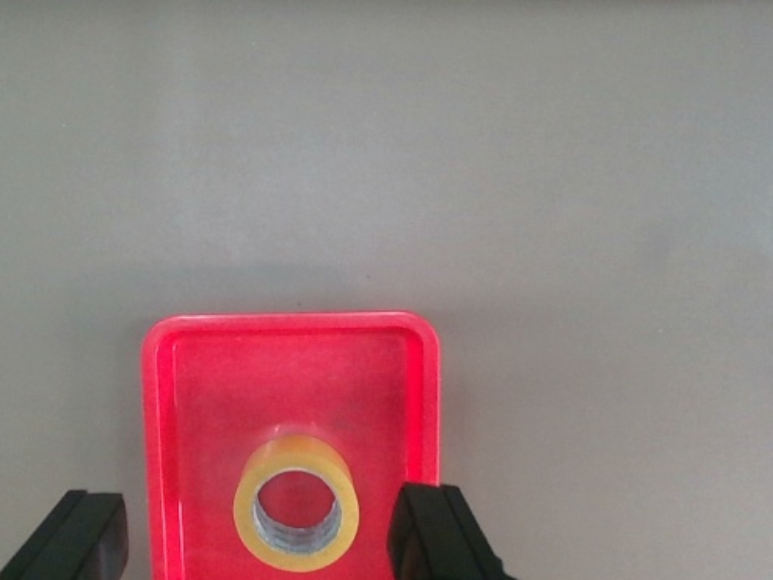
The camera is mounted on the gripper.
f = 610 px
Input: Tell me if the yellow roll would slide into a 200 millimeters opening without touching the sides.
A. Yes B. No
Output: A
